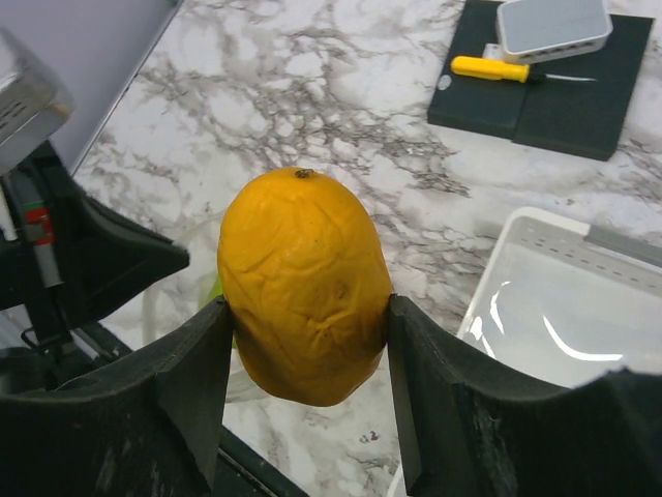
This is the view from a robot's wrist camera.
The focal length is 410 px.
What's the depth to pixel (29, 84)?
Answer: 146 mm.
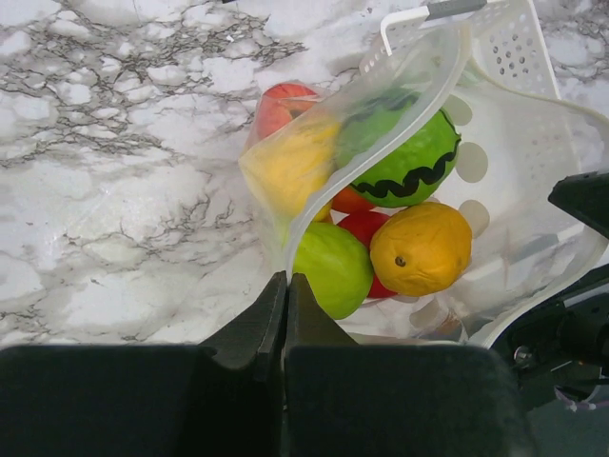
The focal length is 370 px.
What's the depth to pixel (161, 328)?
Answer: 395 mm.
